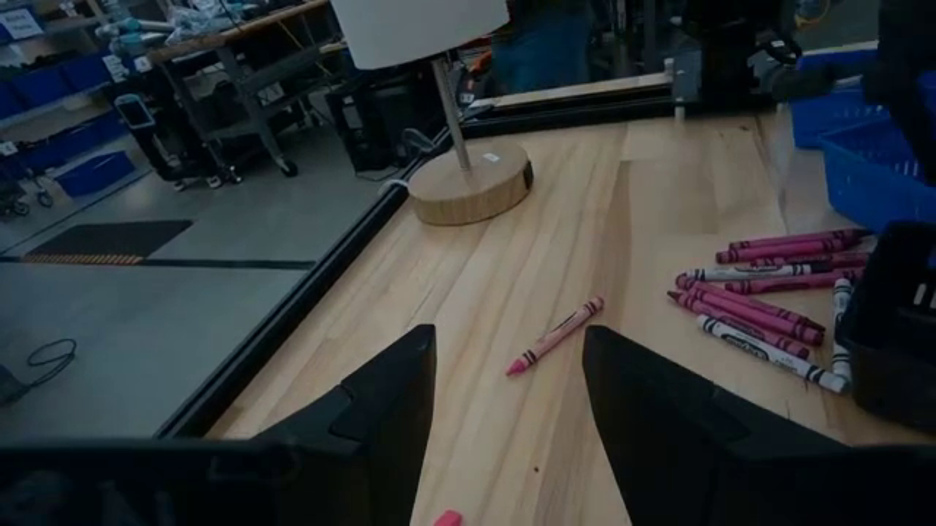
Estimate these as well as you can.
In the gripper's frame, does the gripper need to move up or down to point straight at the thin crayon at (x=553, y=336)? down
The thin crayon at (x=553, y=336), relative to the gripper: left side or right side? right
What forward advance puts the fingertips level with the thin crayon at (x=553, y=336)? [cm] 19
